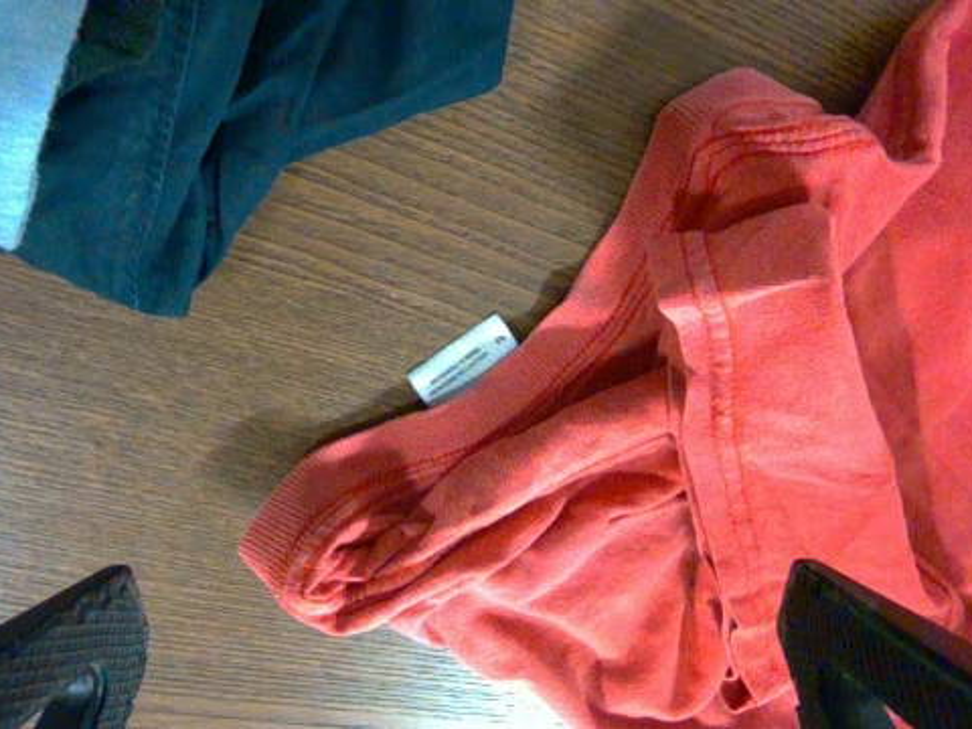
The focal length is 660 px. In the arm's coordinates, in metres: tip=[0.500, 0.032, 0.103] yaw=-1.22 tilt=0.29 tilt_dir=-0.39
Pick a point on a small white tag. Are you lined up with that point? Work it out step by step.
Small white tag: at (468, 357)
Going straight down, the gripper lands at: (396, 391)
Error right in the picture: about 0.022 m
Error up in the picture: about 0.010 m
Picture right, in the arm's axes = (cos(yaw), sin(yaw)) = (cos(-1.22), sin(-1.22)) = (0.344, -0.939)
Picture up, in the arm's axes = (-sin(yaw), cos(yaw)) = (0.939, 0.344)
Move = error right * picture right + error up * picture up = 0.022 * (0.344, -0.939) + 0.010 * (0.939, 0.344) = (0.017, -0.017) m
Target = tip + move = (0.500, 0.032) + (0.017, -0.017) = (0.517, 0.015) m
Distance to move = sqrt(0.017^2 + (-0.017)^2) = 0.024 m
Lined up (within 0.02 m)? 0.024 >= 0.02, so no
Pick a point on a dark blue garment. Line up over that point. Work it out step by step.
Dark blue garment: at (252, 82)
Going straight down, the gripper lands at: (396, 391)
Error right in the picture: about -0.033 m
Error up in the picture: about 0.081 m
Picture right, in the arm's axes = (cos(yaw), sin(yaw)) = (cos(-1.22), sin(-1.22)) = (0.344, -0.939)
Picture up, in the arm's axes = (-sin(yaw), cos(yaw)) = (0.939, 0.344)
Move = error right * picture right + error up * picture up = -0.033 * (0.344, -0.939) + 0.081 * (0.939, 0.344) = (0.065, 0.059) m
Target = tip + move = (0.500, 0.032) + (0.065, 0.059) = (0.565, 0.091) m
Distance to move = sqrt(0.065^2 + 0.059^2) = 0.088 m
Already lined up (within 0.02 m)? 0.088 >= 0.02, so no
